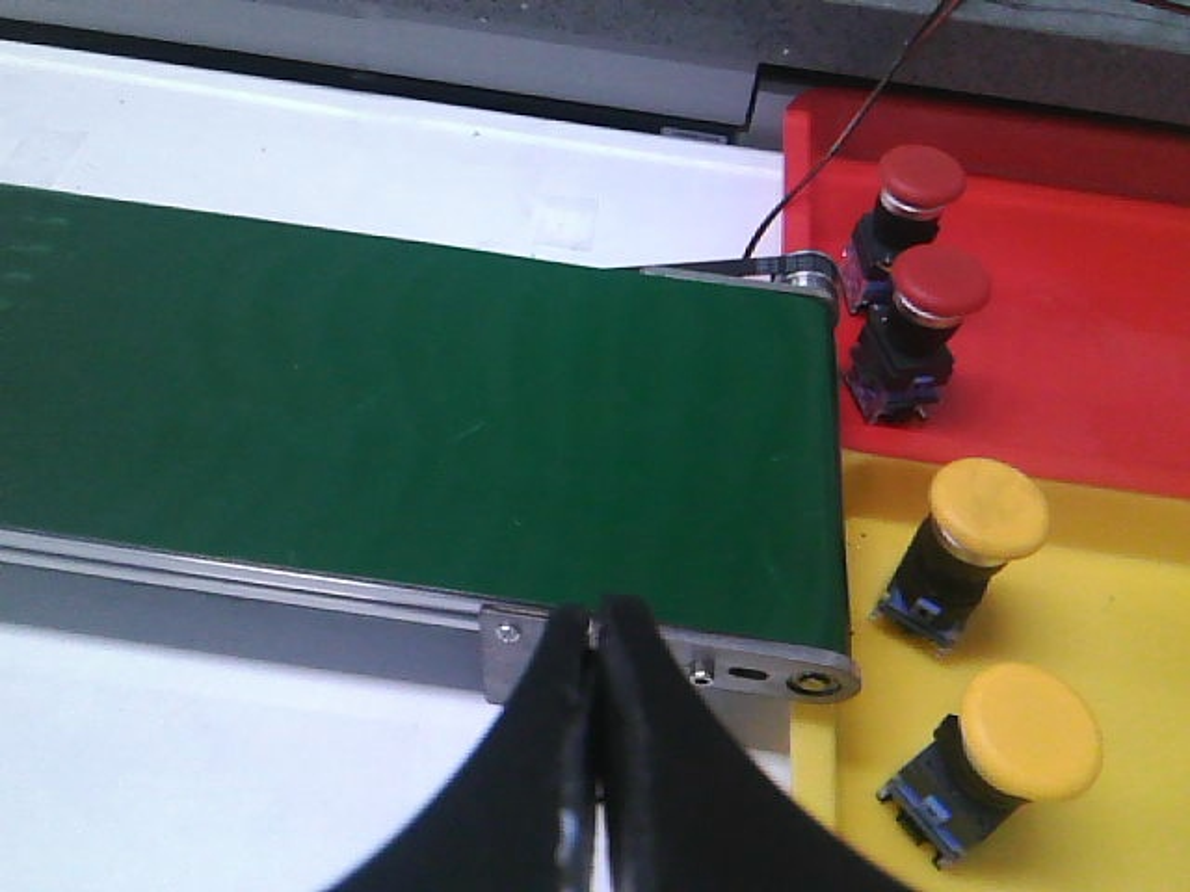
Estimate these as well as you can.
> If you cut the picture in two and binned the half with the red button near x=923, y=177, which half, left or right, did you bin?
right
> To spot the red plastic tray near x=1068, y=389 near the beginning of an edge-to-edge sweep of the photo, should the sweep begin at the left or right edge?
right
